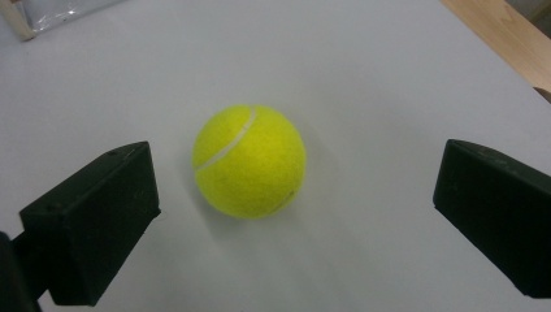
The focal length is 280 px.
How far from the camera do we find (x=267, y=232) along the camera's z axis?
188 mm

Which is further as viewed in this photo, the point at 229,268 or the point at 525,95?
the point at 525,95

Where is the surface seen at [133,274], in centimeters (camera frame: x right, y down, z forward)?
(-8.7, 7.3, 17.2)

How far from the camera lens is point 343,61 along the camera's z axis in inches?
9.58

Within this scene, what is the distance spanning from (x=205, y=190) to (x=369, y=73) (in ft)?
0.564

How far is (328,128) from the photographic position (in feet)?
0.719

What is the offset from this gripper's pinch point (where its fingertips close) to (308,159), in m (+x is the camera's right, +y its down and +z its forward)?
(0.016, -0.004, 0.097)

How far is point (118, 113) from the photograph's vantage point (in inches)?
8.25

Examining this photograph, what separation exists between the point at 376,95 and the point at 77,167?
0.230m

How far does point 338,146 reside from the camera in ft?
0.704

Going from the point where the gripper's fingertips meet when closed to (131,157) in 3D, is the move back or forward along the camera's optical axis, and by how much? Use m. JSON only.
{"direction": "back", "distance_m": 0.039}

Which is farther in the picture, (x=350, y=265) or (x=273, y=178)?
(x=350, y=265)

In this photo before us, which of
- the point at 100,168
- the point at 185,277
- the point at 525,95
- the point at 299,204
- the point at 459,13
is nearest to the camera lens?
the point at 100,168

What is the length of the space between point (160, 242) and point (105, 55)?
6.21 inches

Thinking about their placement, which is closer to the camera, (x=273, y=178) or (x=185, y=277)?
(x=273, y=178)

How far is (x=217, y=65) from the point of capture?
232 millimetres

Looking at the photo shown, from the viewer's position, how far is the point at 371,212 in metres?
0.198

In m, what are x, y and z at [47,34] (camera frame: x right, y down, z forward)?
(-0.186, -0.099, 0.229)

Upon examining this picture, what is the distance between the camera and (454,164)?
0.082m

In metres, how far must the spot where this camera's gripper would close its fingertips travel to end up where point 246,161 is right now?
0.036

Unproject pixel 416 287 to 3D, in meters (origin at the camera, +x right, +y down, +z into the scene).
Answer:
(0.092, 0.086, 0.182)

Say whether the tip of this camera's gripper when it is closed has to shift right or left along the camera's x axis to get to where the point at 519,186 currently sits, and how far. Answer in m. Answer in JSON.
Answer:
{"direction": "right", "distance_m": 0.048}

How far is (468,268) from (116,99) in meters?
0.279

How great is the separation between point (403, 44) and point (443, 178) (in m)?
0.210

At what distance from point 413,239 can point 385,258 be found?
2.5 centimetres

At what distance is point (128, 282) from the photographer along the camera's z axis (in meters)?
0.170

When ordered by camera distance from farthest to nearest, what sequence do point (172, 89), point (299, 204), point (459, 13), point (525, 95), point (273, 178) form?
point (459, 13) > point (525, 95) > point (172, 89) > point (299, 204) > point (273, 178)
